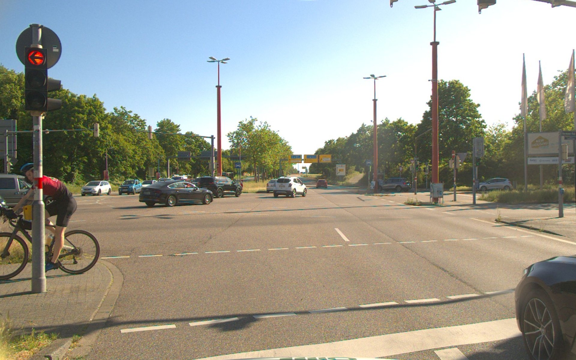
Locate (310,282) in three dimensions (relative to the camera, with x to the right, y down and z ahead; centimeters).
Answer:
(27, 154, 745)

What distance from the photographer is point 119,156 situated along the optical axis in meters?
74.5

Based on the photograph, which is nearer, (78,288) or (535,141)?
(78,288)

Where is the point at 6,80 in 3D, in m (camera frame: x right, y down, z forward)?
(-45.17, -14.48, 76.38)

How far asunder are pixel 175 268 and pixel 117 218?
1107 cm

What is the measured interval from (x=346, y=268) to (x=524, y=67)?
3225 cm

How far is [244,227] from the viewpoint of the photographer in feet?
50.7

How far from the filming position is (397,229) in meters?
15.1

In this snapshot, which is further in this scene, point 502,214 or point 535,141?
point 535,141

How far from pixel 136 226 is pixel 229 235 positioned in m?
4.10

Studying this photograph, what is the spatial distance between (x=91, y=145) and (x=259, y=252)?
68212mm

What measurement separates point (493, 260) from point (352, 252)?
281 cm

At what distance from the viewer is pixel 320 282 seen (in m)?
7.49

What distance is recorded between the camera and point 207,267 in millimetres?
8686

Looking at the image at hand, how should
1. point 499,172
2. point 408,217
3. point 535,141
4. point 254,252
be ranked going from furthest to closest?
point 499,172 > point 535,141 > point 408,217 > point 254,252

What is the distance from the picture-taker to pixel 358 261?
369 inches

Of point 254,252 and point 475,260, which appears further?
point 254,252

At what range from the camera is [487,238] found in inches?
517

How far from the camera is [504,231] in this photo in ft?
49.2

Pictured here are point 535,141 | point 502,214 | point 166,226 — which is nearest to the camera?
point 166,226

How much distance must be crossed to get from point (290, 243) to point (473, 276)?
5004 millimetres

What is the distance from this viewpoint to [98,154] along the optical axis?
232 feet

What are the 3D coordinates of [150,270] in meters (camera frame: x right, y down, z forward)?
(-2.47, 1.54, 8.44)
